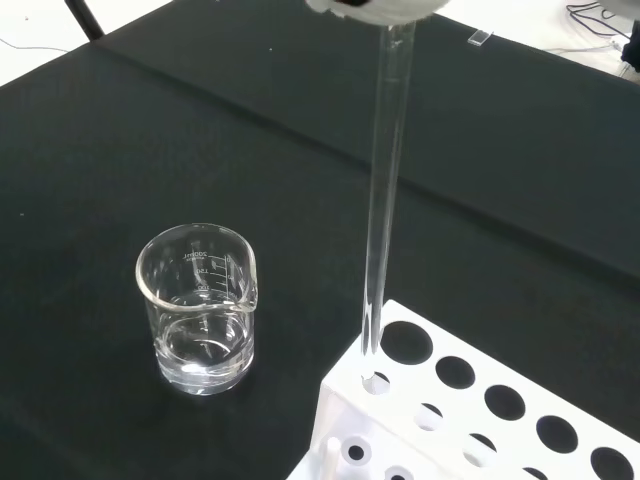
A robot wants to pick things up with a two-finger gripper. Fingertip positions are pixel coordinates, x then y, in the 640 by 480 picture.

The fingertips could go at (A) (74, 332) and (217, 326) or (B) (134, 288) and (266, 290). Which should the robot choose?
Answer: B

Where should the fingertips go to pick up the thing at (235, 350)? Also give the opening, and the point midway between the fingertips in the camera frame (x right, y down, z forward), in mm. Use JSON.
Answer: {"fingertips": [[122, 303], [272, 287]], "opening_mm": 89, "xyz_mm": [-75, 33, 372]}

